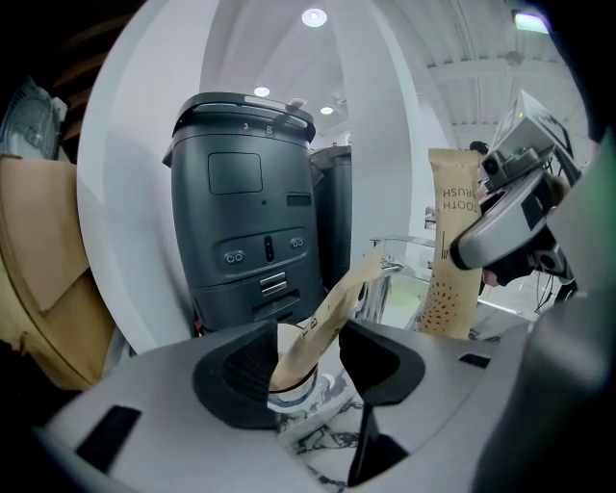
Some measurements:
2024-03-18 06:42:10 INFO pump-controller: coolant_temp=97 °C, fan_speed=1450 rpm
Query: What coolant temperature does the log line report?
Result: The log line reports a coolant temperature of 97 °C.
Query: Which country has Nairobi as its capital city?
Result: Nairobi is the capital city of Kenya.
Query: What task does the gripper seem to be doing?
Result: Handling paper toothbrush packets at a cup
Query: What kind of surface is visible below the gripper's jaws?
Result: A white surface with dark marble-like veins
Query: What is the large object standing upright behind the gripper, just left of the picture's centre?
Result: It is a tall dark grey plastic case or bin with latches on its front.
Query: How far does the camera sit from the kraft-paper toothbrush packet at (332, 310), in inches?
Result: 3 inches
